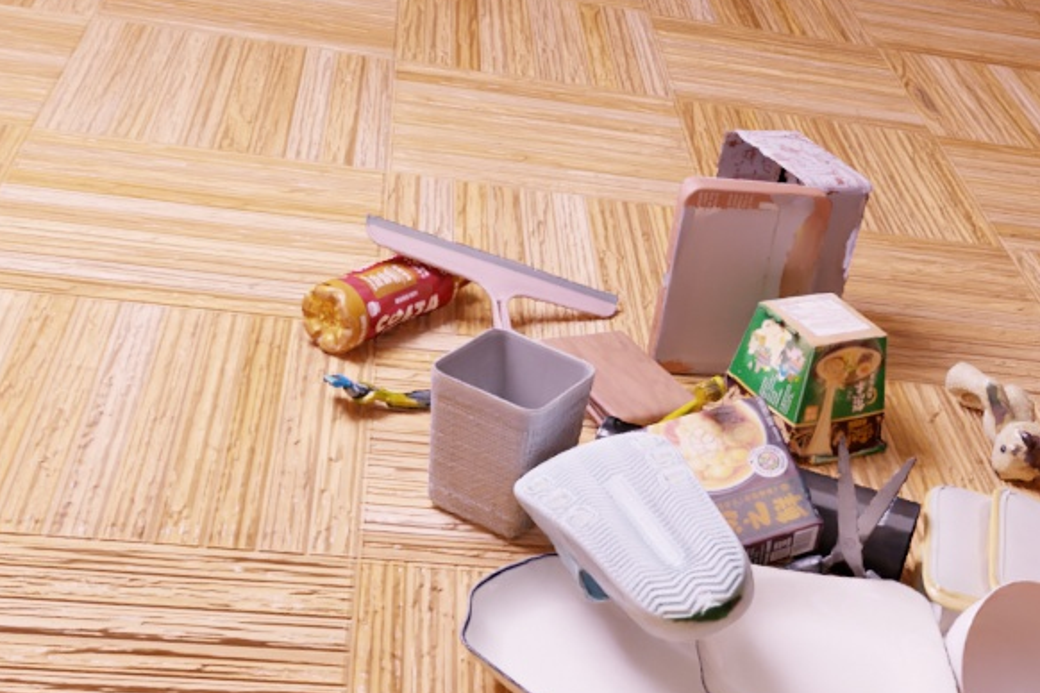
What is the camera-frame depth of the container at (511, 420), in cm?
116.6
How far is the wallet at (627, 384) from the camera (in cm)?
133.5
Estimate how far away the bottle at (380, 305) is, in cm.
137.9
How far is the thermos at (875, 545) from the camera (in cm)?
120.2
